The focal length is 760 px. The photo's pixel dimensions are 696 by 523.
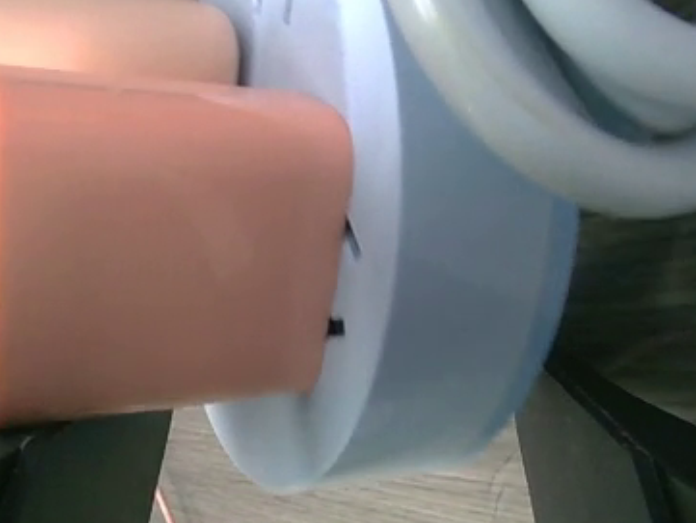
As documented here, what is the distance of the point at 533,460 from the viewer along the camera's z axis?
0.136 meters

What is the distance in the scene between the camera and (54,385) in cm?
8.6

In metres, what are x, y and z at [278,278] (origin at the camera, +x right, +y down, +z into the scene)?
(-0.009, 0.002, 0.094)

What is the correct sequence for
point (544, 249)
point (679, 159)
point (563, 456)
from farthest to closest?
point (563, 456), point (544, 249), point (679, 159)

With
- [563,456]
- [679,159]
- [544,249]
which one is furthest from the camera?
[563,456]

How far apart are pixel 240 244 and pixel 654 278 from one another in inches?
2.92

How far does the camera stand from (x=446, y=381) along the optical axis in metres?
0.095

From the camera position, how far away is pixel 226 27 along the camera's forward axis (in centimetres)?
12.3

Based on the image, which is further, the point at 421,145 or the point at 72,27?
the point at 72,27

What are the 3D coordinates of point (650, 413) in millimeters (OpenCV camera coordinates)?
(41, 20, 101)

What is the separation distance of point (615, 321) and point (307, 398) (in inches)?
2.41

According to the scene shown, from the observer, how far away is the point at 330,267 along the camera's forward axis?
0.097 metres

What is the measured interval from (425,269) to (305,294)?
0.68 inches

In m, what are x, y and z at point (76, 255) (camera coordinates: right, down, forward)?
(-0.029, -0.001, 0.081)

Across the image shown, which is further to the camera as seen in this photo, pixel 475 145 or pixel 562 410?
pixel 562 410

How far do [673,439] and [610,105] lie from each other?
4.7cm

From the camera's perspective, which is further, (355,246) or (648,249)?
(648,249)

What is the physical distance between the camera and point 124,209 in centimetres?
8.2

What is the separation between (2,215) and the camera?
0.077 m

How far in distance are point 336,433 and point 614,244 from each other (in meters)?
0.062

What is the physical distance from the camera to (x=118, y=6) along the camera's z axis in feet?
0.375

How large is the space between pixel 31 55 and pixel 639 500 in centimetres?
9.9

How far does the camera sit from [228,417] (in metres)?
0.134
